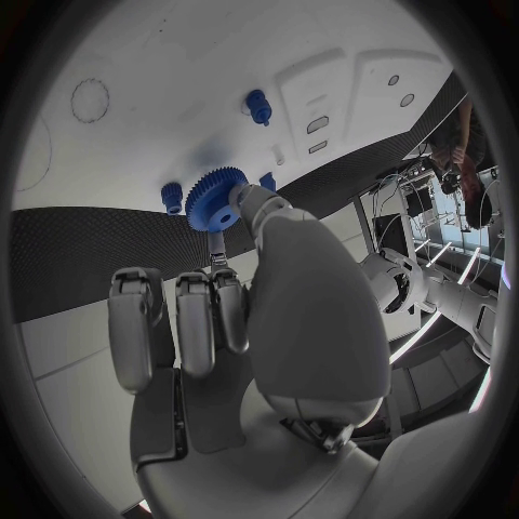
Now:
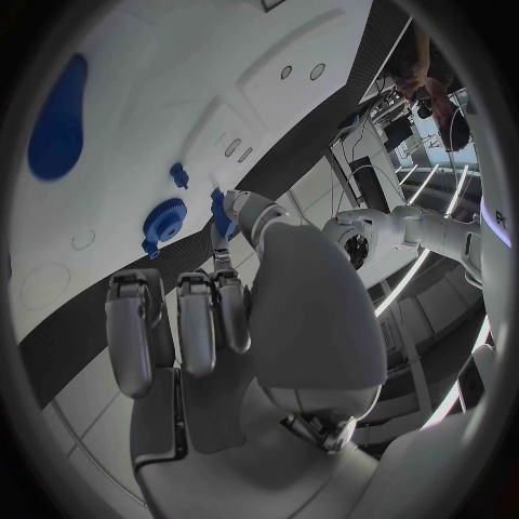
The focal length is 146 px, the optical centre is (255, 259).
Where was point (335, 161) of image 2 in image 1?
[362, 211]
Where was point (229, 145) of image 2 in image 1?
[317, 118]
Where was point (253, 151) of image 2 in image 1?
[324, 150]
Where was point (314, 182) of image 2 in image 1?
[334, 227]
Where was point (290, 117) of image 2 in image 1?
[367, 132]
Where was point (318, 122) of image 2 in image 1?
[371, 159]
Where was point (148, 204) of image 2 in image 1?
[203, 118]
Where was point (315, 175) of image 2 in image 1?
[336, 221]
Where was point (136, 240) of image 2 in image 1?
[160, 172]
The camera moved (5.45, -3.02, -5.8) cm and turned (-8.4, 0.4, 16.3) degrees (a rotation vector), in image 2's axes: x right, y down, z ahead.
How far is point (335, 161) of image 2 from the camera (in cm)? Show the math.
Same point in image 1: (362, 211)
Lens distortion: too large to triangulate
Depth by eye ~ 69.4 cm
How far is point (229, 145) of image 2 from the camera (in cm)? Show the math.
Same point in image 1: (317, 118)
Lens distortion: too large to triangulate
Depth by eye ~ 15.0 cm
